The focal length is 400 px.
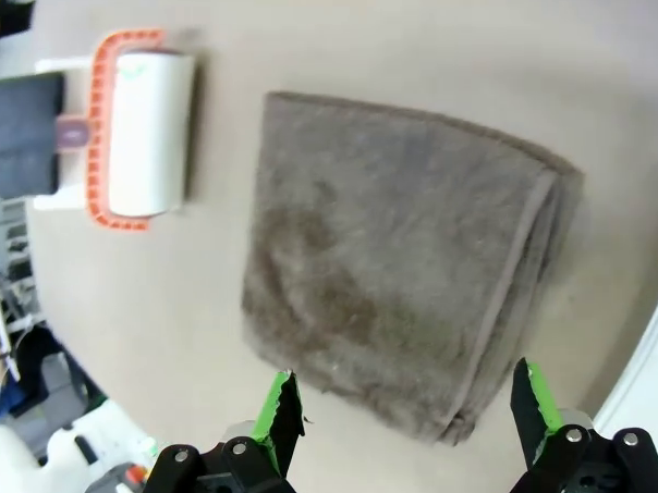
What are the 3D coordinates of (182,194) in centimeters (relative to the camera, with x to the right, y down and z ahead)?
(-10.8, -3.9, 27.9)

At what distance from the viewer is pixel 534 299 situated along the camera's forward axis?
164mm

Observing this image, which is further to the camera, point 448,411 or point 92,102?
point 92,102

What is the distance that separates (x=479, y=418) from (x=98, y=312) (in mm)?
432

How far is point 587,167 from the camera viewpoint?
5.51 inches

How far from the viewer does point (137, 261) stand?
0.338 metres

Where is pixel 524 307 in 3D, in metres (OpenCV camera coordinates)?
(0.089, 0.027, 0.164)

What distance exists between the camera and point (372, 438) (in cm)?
23.3

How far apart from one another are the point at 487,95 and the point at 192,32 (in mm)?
206

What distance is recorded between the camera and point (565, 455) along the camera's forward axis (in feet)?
0.242

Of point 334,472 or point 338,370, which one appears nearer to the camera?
point 338,370

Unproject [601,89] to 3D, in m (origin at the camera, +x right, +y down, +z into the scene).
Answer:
(0.113, -0.066, 0.129)

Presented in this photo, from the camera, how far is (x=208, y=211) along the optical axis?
268 millimetres

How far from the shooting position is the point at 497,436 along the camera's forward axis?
0.186 m

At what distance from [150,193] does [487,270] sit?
207mm

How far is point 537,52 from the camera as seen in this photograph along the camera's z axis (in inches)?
5.51

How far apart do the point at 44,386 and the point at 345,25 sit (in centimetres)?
293.2

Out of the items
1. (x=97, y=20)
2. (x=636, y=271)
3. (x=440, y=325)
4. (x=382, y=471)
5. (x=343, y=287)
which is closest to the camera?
(x=636, y=271)

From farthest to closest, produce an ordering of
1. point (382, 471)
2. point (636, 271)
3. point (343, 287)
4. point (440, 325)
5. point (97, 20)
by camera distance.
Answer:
1. point (97, 20)
2. point (382, 471)
3. point (343, 287)
4. point (440, 325)
5. point (636, 271)

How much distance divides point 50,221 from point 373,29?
0.513 meters

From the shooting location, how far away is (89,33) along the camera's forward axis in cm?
32.6

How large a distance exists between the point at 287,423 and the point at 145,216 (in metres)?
0.189

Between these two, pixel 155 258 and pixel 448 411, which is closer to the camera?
pixel 448 411
